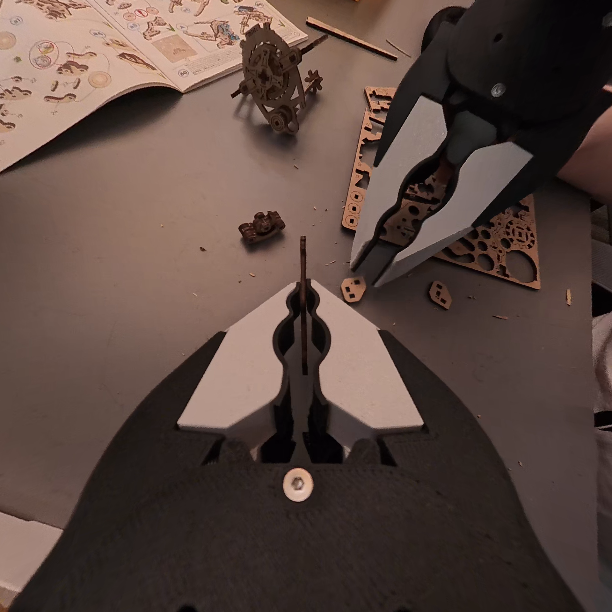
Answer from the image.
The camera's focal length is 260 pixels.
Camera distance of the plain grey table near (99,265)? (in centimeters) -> 16.2 centimeters or so.
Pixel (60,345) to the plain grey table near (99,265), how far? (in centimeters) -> ~5.2 centimeters
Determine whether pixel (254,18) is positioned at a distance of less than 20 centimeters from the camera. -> no
